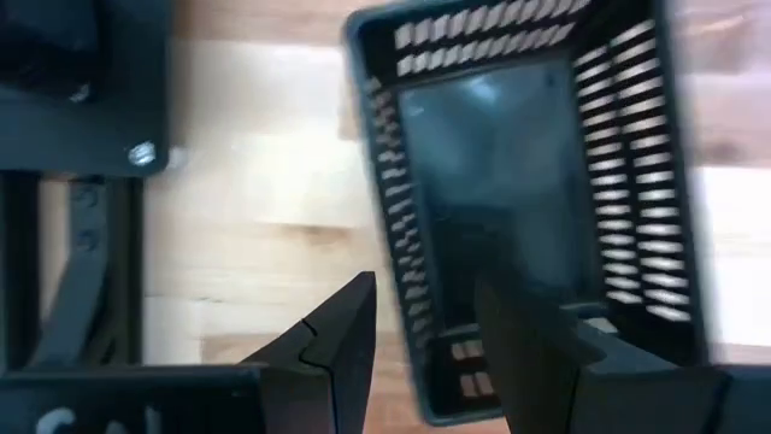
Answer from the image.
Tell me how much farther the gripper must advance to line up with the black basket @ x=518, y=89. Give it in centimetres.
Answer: 10.2 centimetres.
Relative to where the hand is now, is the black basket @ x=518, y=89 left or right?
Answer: Right.
